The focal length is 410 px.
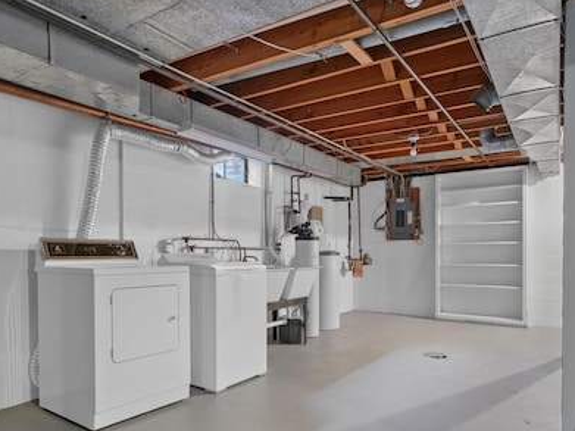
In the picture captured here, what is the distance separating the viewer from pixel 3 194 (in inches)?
113

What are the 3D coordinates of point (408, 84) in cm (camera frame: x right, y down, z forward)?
(104, -113, 385)

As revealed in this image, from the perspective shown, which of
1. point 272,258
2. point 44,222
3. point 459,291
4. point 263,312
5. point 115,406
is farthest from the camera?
point 459,291

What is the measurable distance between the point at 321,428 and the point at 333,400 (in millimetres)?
497

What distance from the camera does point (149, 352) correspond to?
2723mm

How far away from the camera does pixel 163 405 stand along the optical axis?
2.80 metres

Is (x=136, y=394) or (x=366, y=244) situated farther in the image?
(x=366, y=244)

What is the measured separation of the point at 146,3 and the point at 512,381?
3868 mm

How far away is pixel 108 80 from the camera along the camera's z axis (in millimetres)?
2638

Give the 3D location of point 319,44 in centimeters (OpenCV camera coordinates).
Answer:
(20, -110, 284)

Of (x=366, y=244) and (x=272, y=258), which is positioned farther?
(x=366, y=244)

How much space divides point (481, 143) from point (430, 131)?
76 cm

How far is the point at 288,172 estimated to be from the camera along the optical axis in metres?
6.35

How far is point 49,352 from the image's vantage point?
2.71m

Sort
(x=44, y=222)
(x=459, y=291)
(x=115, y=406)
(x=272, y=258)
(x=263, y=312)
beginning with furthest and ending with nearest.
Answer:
1. (x=459, y=291)
2. (x=272, y=258)
3. (x=263, y=312)
4. (x=44, y=222)
5. (x=115, y=406)

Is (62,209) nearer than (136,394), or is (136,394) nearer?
(136,394)

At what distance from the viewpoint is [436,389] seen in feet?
10.8

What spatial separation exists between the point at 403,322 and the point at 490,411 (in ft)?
11.9

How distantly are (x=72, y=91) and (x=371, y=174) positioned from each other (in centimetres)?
579

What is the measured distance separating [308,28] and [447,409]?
2.76 meters

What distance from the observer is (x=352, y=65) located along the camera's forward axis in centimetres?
344

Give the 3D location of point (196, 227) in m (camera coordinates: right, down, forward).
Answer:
(-1.02, 0.14, 4.49)

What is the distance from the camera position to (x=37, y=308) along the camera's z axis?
2926 mm
